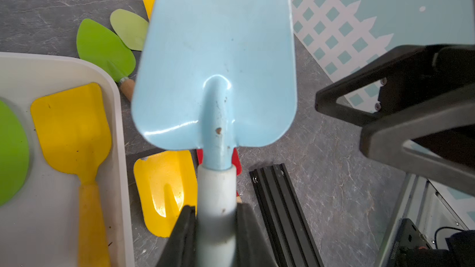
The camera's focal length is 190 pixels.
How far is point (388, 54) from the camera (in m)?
0.145
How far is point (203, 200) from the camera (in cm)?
7.8
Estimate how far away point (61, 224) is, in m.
0.186
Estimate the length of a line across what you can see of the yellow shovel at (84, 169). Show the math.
True size ≈ 17.3 cm
Edge pixels: (63, 91), (110, 263)
Size in the image = sqrt((110 - 63)^2 + (263 - 91)^2) = 178 px
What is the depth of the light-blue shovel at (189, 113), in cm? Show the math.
True size ≈ 6.8 cm
Edge pixels: (132, 113), (295, 113)
Size in the image = 295 - 132 = 163 px
Depth = focal length * true size / size in the image = 190 * 6.8 / 163 = 7.9 cm
